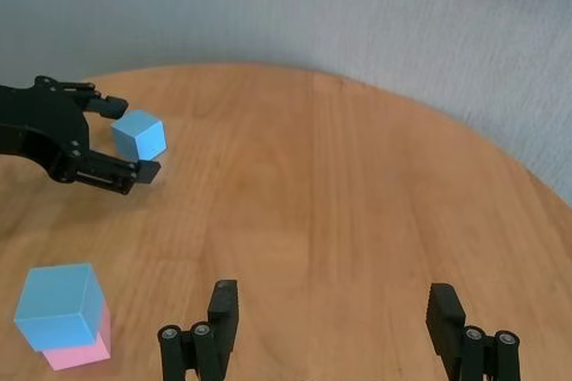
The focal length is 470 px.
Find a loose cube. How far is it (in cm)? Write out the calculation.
Pixel: (138, 135)
Opposite edges: (114, 139), (164, 132)
Span in the image = √((164 − 114)² + (139 − 132)²) = 50 px
Physical span ≈ 4.1 cm
Distance = focal length × physical span ÷ span in the image = 470 × 4.1 ÷ 50 = 38.5 cm
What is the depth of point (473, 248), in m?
0.35
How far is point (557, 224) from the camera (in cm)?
37.0
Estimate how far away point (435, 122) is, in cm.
46.9
